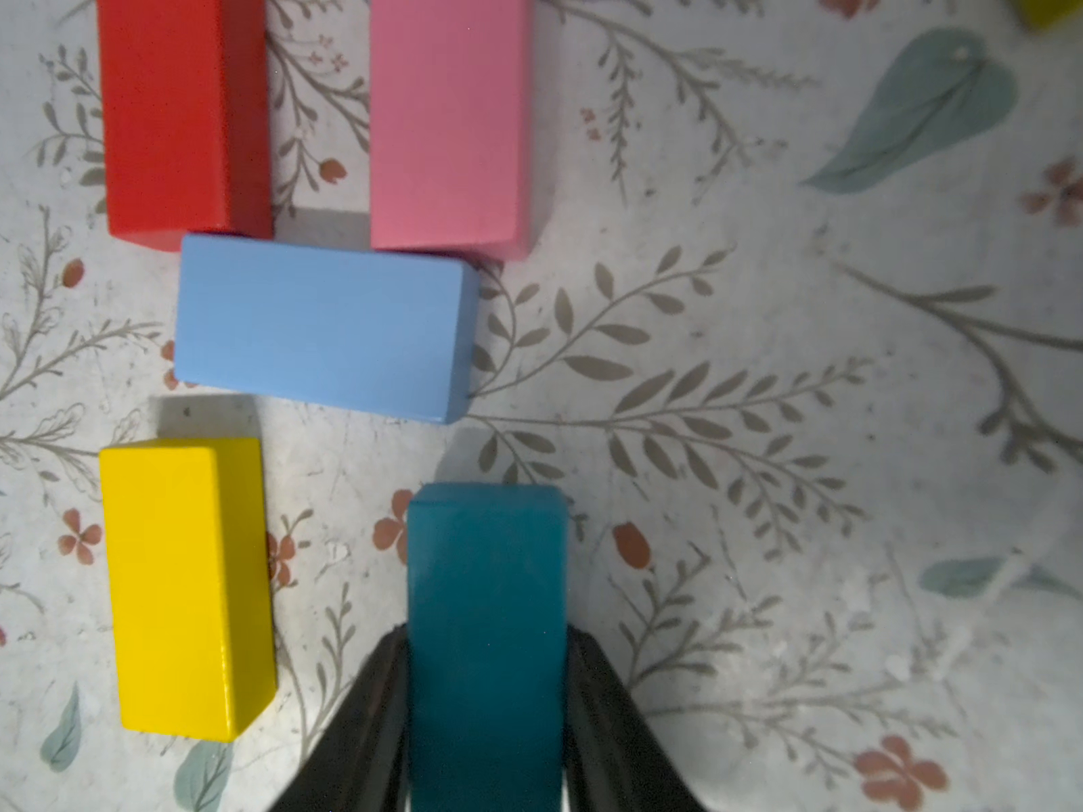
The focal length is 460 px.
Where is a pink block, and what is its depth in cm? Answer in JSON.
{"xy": [448, 120], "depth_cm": 8.1}
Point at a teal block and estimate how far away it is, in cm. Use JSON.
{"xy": [483, 557], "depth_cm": 8.2}
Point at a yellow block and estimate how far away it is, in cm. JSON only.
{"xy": [187, 587], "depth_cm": 9.8}
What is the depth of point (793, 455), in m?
0.087
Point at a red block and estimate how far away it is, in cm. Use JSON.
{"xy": [179, 120], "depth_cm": 9.2}
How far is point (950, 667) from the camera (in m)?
0.084
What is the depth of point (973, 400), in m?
0.081
